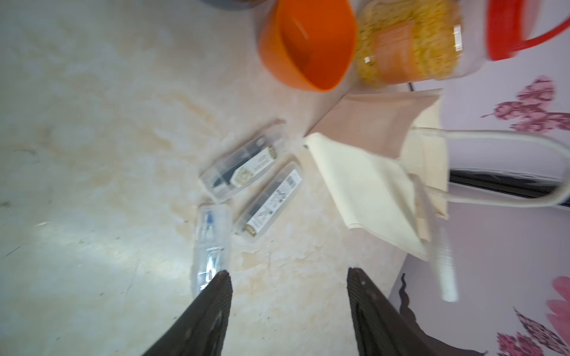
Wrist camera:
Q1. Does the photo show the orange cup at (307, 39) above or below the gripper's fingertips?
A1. above

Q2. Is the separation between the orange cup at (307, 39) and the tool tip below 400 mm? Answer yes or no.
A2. yes

